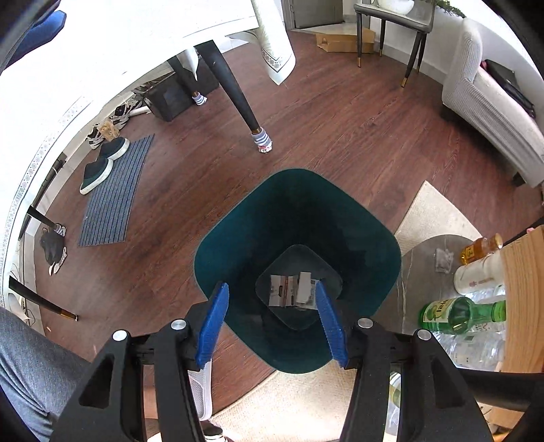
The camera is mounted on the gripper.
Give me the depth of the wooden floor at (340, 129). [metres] 0.682
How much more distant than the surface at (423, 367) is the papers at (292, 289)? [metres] 0.436
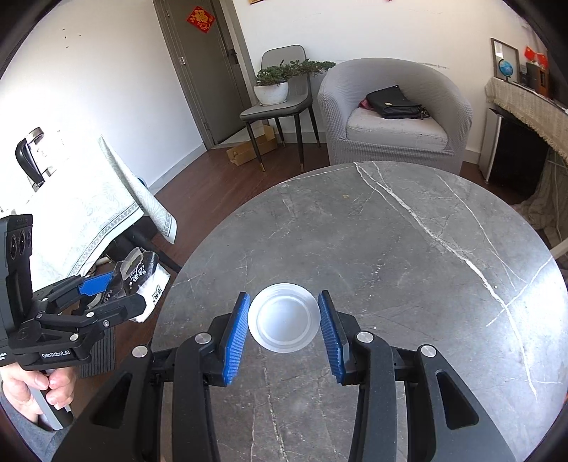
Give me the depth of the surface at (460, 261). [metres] 0.160
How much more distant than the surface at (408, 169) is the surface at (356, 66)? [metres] 0.646
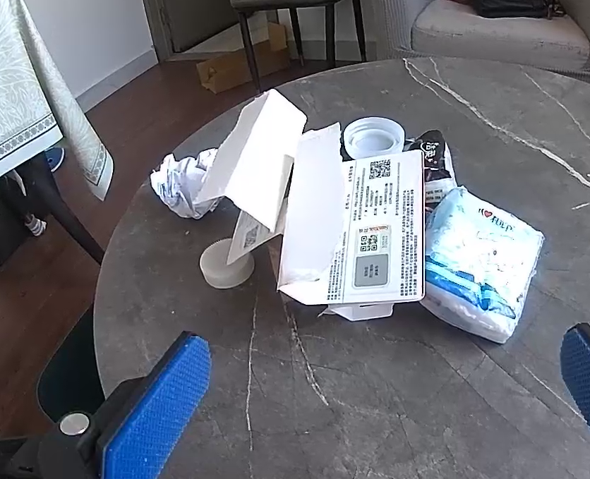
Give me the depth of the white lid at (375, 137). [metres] 0.283
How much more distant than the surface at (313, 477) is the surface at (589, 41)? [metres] 0.676
